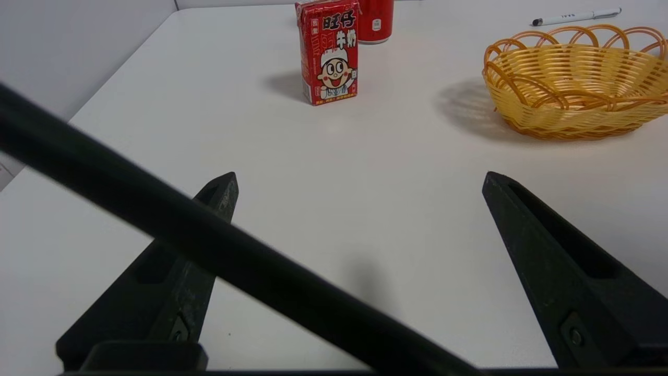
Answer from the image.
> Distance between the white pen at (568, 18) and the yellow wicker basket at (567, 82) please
9.2in
